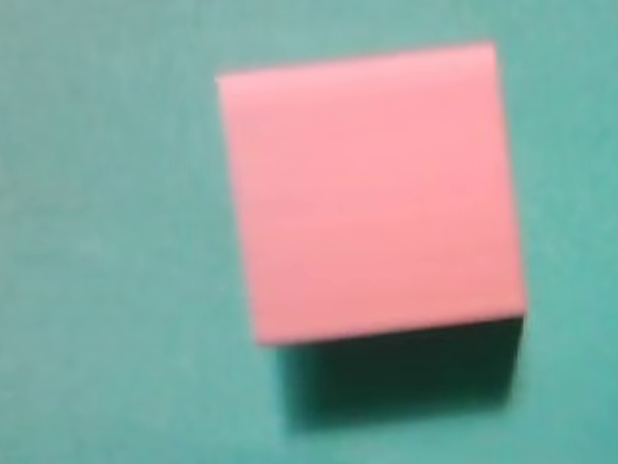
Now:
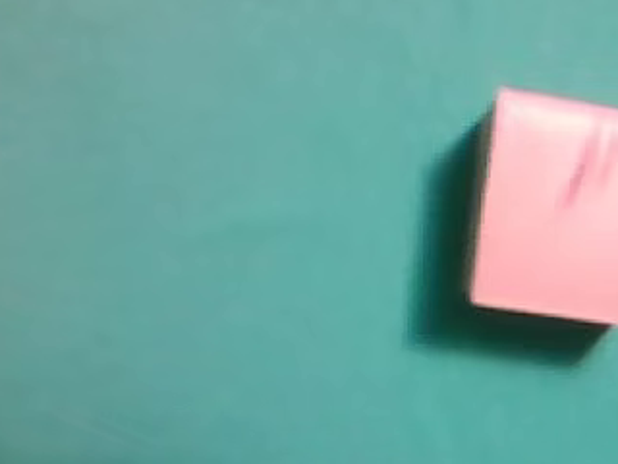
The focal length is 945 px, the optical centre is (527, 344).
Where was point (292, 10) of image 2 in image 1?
out of view
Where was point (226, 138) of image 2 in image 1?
out of view
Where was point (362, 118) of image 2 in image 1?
out of view
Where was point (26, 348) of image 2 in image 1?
out of view
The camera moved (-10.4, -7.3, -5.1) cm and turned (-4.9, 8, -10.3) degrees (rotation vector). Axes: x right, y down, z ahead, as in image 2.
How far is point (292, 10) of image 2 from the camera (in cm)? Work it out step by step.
In image 1: out of view, so can't triangulate
Estimated depth ≈ 14.8 cm
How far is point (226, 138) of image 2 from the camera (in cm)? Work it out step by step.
In image 1: out of view, so can't triangulate
Estimated depth ≈ 15.0 cm
